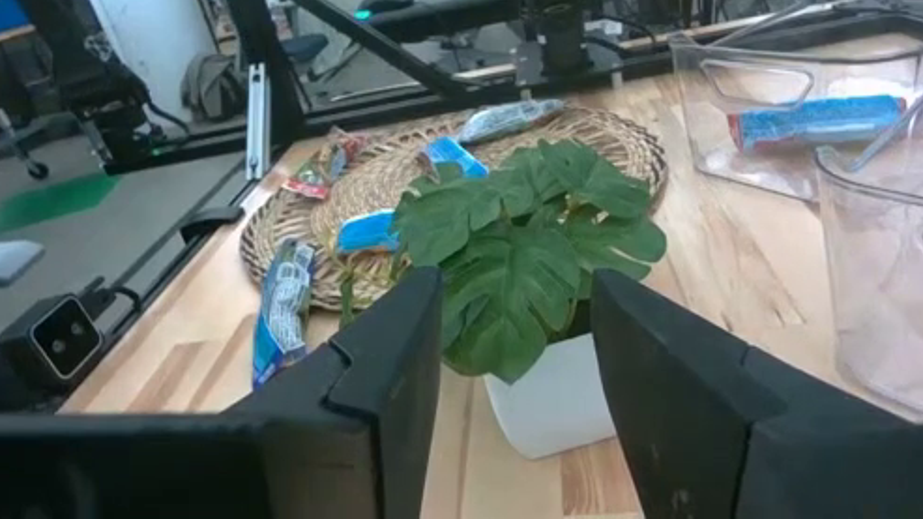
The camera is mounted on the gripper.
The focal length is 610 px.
How much farther forward along the gripper's axis is the potted plant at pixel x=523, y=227 than the fingertips? Roughly is fine.
about 102 mm
What lateral offset separates the potted plant from the gripper's fingertips? Roughly is fine.
right by 11 mm
